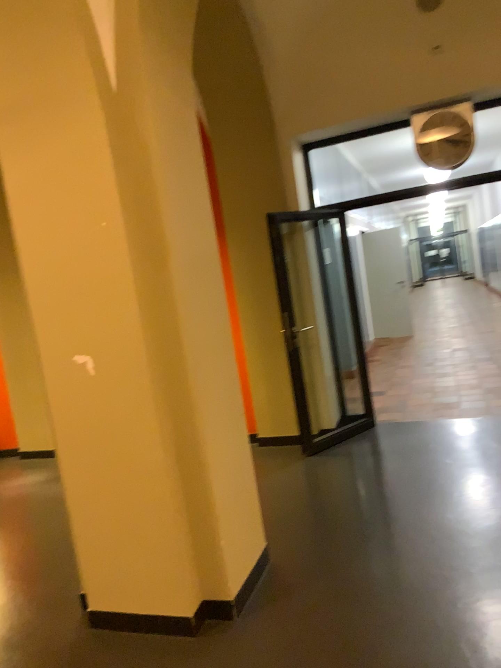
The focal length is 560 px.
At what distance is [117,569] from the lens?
254cm

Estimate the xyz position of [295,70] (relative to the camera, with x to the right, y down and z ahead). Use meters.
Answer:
(0.38, -2.12, 4.60)

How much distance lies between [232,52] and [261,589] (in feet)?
12.9

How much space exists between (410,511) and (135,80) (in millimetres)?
2716

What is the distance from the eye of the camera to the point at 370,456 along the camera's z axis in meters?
4.32

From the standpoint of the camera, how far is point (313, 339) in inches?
188

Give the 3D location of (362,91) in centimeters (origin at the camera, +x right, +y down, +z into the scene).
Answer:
(92, -191, 451)

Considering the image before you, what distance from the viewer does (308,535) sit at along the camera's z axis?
3188 millimetres

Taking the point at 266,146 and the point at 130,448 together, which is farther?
the point at 266,146

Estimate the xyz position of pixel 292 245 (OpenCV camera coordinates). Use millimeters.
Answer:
(359, -681, 4652)

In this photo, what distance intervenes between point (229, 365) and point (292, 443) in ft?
7.57

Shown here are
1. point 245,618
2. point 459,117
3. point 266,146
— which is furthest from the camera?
point 266,146

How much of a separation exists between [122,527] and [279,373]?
2587 millimetres

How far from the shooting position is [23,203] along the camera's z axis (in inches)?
96.1

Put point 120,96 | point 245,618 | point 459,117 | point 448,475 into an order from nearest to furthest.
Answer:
point 120,96
point 245,618
point 448,475
point 459,117

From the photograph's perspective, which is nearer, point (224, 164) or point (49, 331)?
point (49, 331)

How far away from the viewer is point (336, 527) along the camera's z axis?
3232 millimetres

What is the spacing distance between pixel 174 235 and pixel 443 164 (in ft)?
9.88

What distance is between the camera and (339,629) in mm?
2301

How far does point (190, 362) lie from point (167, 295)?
0.31 m

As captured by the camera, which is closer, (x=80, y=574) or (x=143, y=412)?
(x=143, y=412)

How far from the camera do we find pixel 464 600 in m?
2.38

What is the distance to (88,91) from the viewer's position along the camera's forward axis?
2238 millimetres
